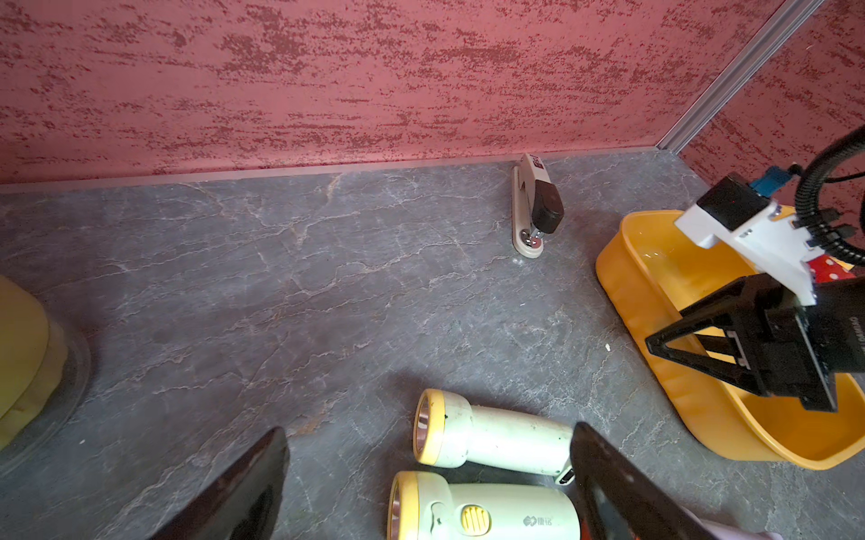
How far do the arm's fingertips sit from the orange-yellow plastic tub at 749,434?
12.1 in

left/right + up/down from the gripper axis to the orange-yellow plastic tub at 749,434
right 10.1 in, down 5.3 in

